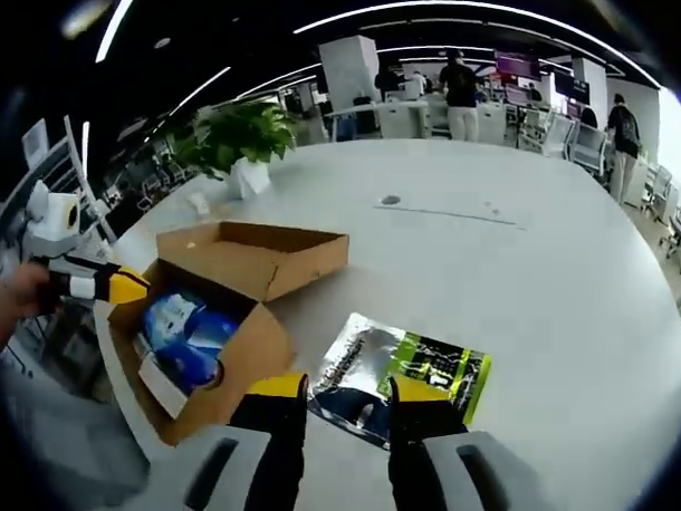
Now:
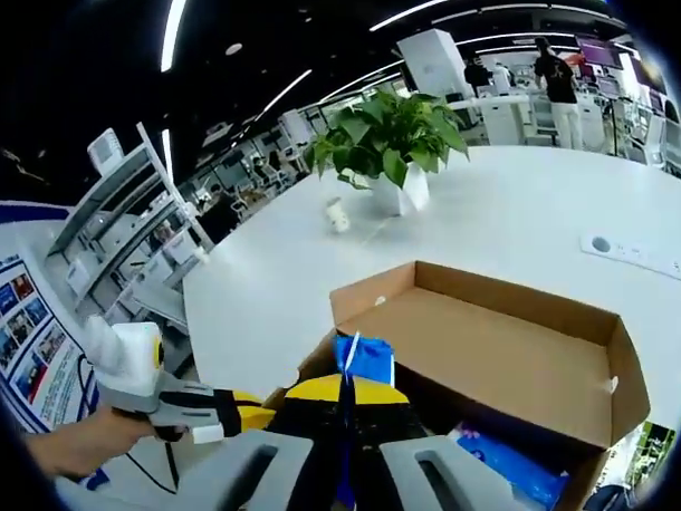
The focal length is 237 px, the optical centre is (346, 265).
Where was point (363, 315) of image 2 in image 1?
[176, 250]
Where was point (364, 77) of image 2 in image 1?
[282, 77]
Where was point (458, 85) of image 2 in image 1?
[368, 89]
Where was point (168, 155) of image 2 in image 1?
[84, 150]
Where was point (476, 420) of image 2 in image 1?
[208, 297]
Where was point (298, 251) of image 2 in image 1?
hidden
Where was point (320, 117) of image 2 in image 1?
hidden
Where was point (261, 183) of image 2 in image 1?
[168, 181]
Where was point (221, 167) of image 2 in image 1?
[132, 164]
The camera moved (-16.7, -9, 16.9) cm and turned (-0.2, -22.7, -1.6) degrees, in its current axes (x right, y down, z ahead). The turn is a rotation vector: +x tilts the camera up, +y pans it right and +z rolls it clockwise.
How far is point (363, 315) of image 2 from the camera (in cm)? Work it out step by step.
Match in image 1: (176, 250)
Lens distortion: too large to triangulate
Estimated depth ~ 26.9 cm
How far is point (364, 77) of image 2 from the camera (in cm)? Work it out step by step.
Match in image 1: (282, 77)
Lens distortion: too large to triangulate
Estimated depth ~ 473.1 cm
